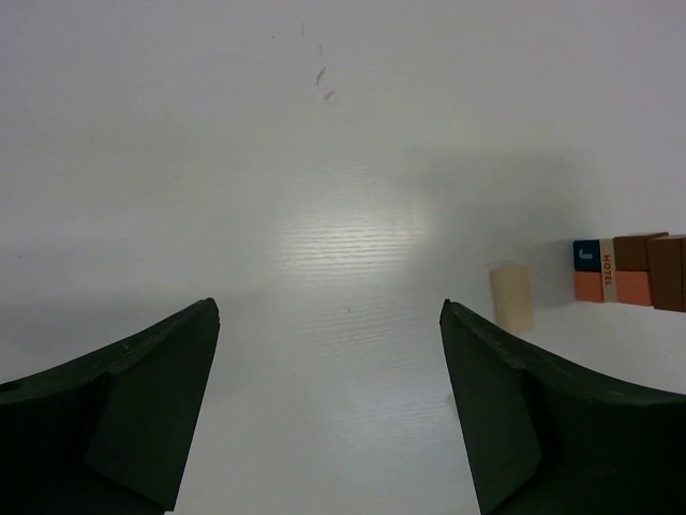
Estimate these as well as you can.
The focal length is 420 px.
Does the pale wood block near [510, 279] have to be pushed rightward to align with the gripper, assuming the gripper remains in place? Return JSON.

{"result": false}

The dark brown block near [629, 247] needs to end up where the pale wood block near [510, 279] is; how far left/right, up/down and forward/back should it go by the camera's axes? Use meters. Positive means left and down and forward. Return JSON.

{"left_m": 0.098, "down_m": 0.029, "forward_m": 0.020}

